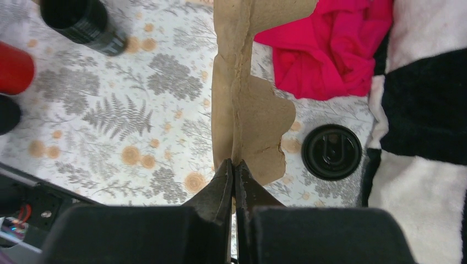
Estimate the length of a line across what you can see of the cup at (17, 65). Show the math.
True size ≈ 9.5 cm
Edge pixels: (17, 48), (17, 93)
Size in pixels = 93 − 48 = 45 px
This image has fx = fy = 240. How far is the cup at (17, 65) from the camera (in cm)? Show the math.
Distance = focal length × true size ÷ size in pixels = 240 × 9.5 ÷ 45 = 50.7 cm
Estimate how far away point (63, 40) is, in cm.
52.9
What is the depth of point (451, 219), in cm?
27.7
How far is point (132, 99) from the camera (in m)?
0.503
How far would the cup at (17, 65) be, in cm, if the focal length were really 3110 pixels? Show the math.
Distance = focal length × true size ÷ size in pixels = 3110 × 9.5 ÷ 45 = 656.6 cm
